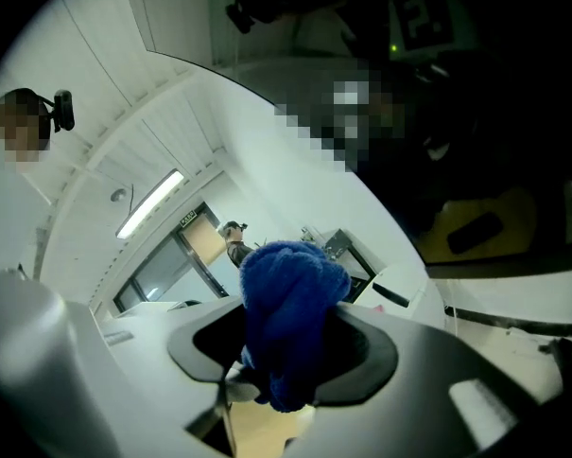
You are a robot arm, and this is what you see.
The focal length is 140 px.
> The spot at pixel (x=201, y=250) — depth? Use m.
The depth is 2.40 m.
> Of the spot at pixel (x=237, y=144) and the spot at pixel (x=255, y=235), which one is farther from the camera?
The spot at pixel (x=255, y=235) is the farther one.
> What's the distance to the spot at pixel (x=214, y=119) from the camera position? Use m.
1.55 m from the camera.
> Need depth of the spot at pixel (x=187, y=255) from the camera. Use m.
It's roughly 2.36 m from the lens.
> Tell me how far into the scene the spot at pixel (x=179, y=238) sits, measured from the camera. Use m.
It's 2.35 m away.
